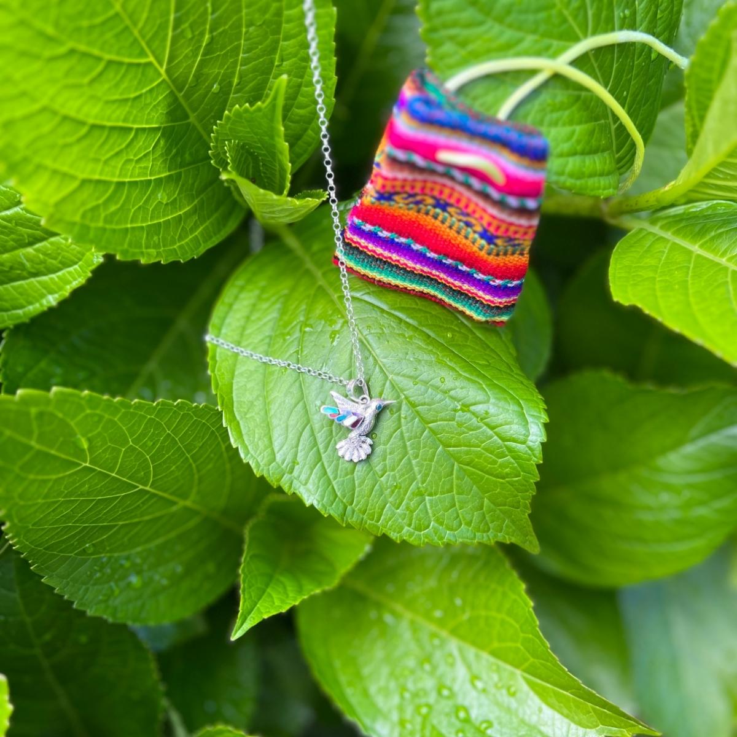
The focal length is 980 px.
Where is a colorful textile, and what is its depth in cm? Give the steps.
Location: (449, 205)
Edge pixels: (430, 72), (449, 306)
Apparent span = √((449 - 430)² + (306 - 72)²) = 235 px
True span ≈ 5.6 cm
Depth = focal length · true span / apparent span = 980 · 5.6 / 235 = 23.4 cm
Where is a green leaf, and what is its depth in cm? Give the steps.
Location: (401, 368)
Edge pixels: (225, 291), (534, 538)
Apparent span = √((534 - 225)² + (538 - 291)²) = 396 px
True span ≈ 10.4 cm
Depth = focal length · true span / apparent span = 980 · 10.4 / 396 = 25.7 cm
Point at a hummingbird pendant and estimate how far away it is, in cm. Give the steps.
Location: (355, 422)
Edge pixels: (354, 382), (354, 462)
Apparent span = 462 - 382 = 80 px
True span ≈ 2.1 cm
Depth = focal length · true span / apparent span = 980 · 2.1 / 80 = 25.7 cm
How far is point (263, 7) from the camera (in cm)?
24.7
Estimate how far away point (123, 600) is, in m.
0.282
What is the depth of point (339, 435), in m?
0.256
